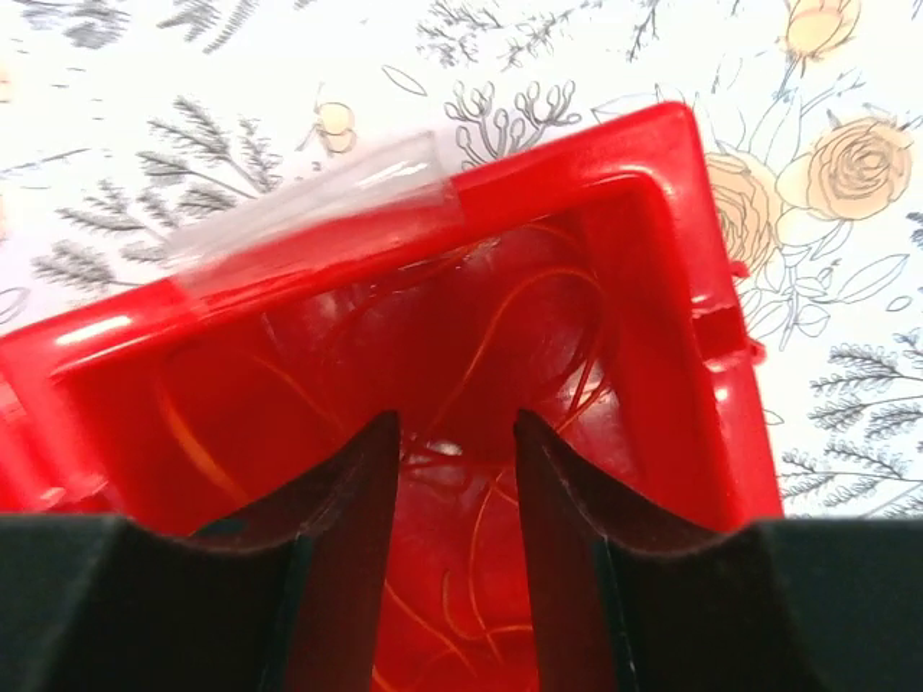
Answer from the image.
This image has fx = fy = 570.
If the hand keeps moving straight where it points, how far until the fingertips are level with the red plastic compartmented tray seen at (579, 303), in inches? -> 1.3 in
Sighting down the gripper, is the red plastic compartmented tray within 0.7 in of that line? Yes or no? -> no
